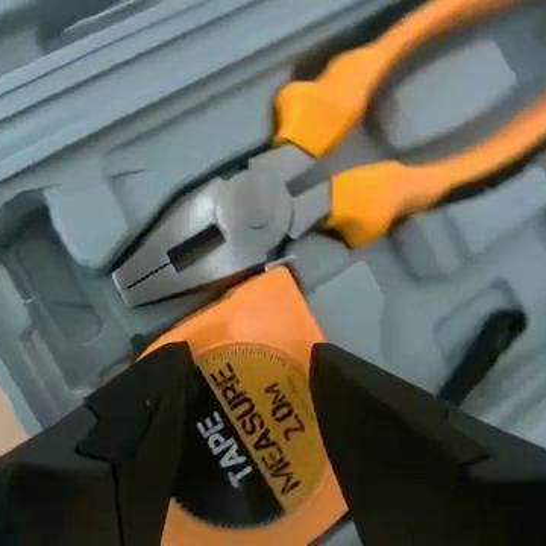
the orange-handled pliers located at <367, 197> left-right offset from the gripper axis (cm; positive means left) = -2.6
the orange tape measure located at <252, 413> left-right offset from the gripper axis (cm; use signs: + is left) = 0.2
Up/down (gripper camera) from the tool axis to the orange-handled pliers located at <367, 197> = up
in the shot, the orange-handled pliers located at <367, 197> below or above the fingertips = above
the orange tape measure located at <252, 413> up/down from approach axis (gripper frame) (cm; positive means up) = -0.2
